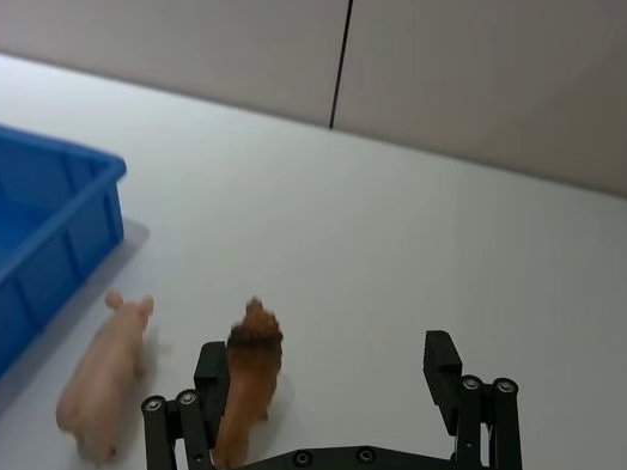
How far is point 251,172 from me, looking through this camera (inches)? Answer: It's roughly 19.6 inches from the lens.
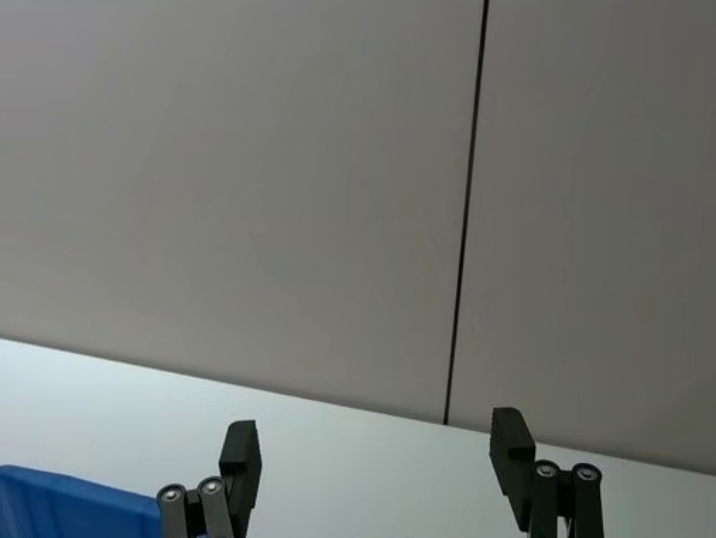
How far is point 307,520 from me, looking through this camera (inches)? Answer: It's roughly 17.6 inches from the lens.
